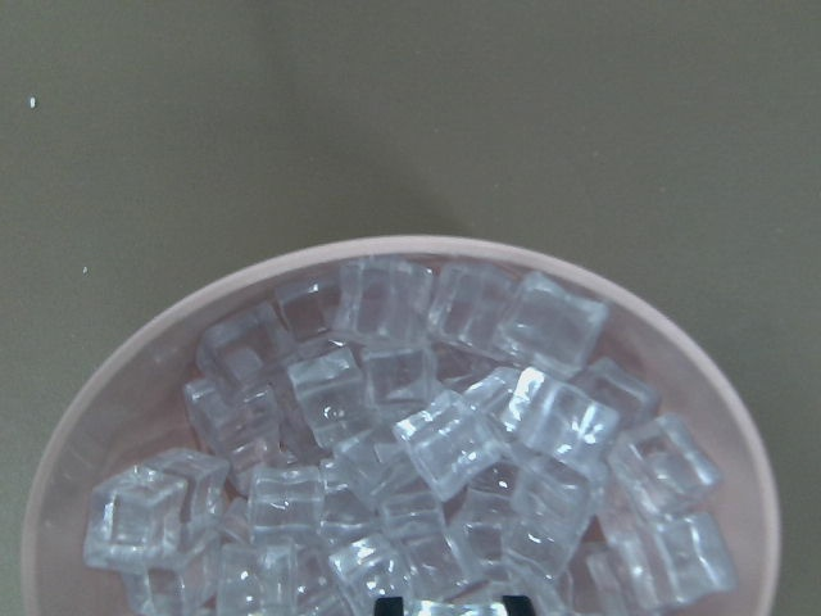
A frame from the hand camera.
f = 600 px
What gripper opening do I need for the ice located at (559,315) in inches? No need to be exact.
1in

